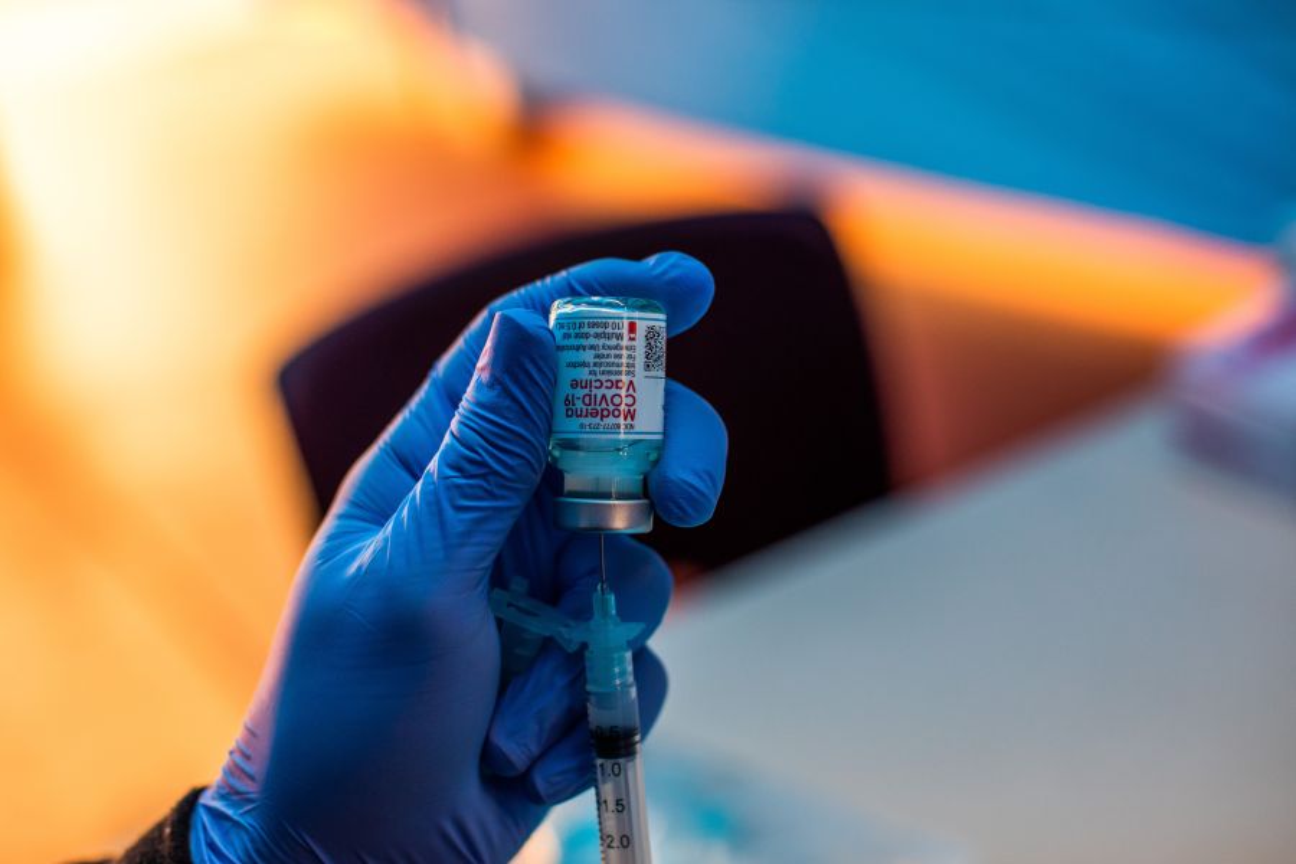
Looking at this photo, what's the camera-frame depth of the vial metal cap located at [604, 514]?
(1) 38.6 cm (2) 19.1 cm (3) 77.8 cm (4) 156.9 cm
1
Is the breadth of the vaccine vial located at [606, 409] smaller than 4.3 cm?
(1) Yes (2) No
1
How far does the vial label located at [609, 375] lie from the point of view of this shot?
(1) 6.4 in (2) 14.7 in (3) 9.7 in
2
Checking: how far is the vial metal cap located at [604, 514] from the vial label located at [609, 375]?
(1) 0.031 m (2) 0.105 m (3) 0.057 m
1
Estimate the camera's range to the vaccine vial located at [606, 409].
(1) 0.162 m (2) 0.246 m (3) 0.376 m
3
